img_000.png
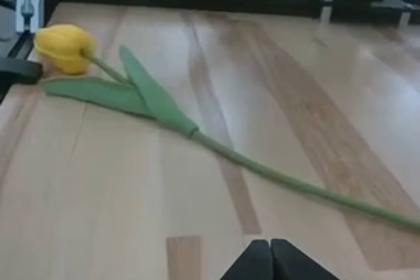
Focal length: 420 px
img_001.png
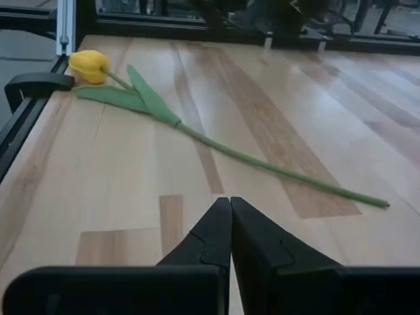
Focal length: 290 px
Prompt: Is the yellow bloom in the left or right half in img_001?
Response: left

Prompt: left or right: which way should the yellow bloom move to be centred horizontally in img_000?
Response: right

